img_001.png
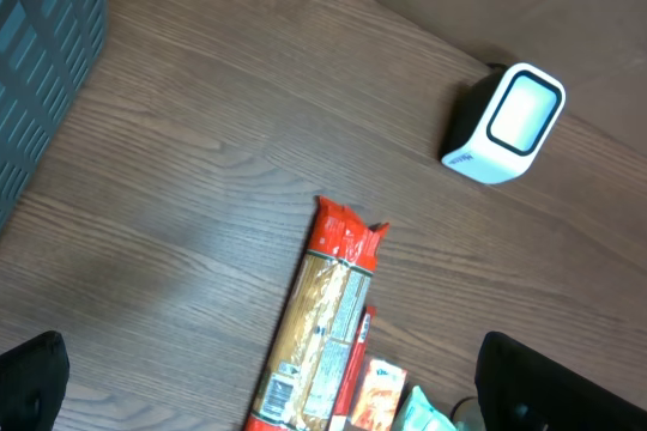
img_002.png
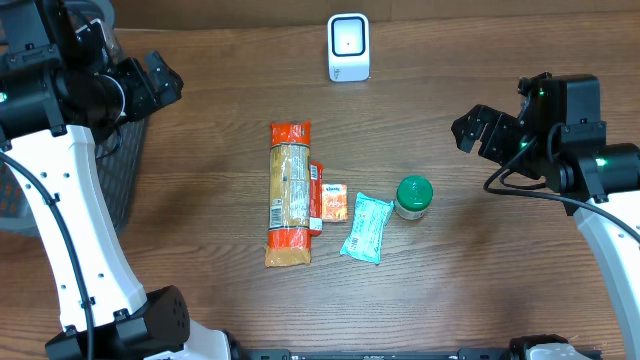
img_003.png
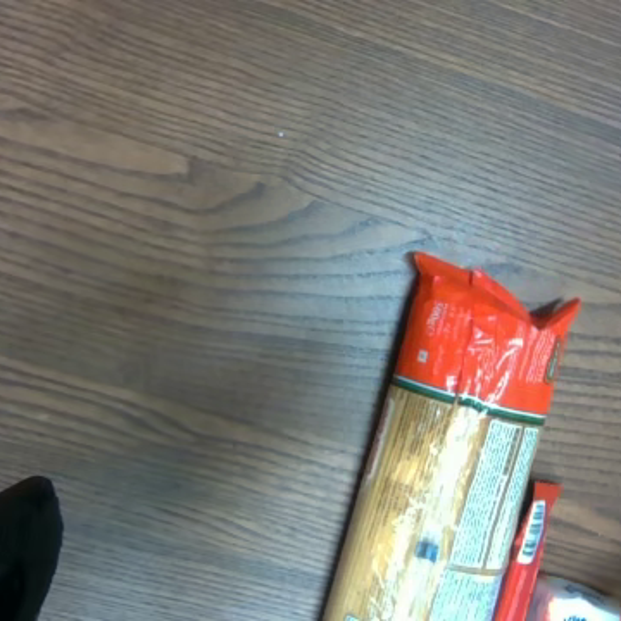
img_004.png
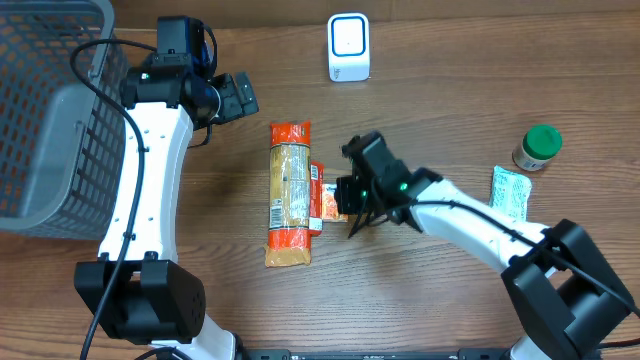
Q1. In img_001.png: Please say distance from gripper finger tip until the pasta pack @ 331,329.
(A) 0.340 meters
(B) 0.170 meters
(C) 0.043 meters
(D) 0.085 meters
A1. A

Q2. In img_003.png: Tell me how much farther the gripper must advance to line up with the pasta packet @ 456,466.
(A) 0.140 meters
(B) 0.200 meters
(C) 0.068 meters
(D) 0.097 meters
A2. A

